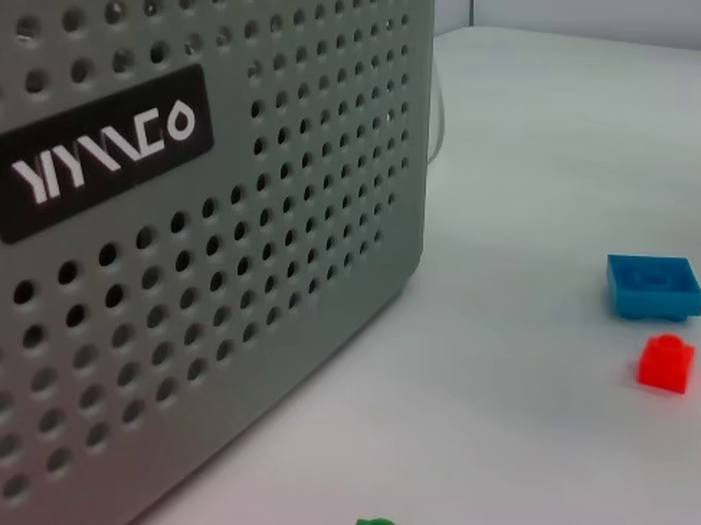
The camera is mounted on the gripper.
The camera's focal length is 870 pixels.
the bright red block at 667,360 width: 0.6 inches
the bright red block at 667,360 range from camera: 11.4 inches
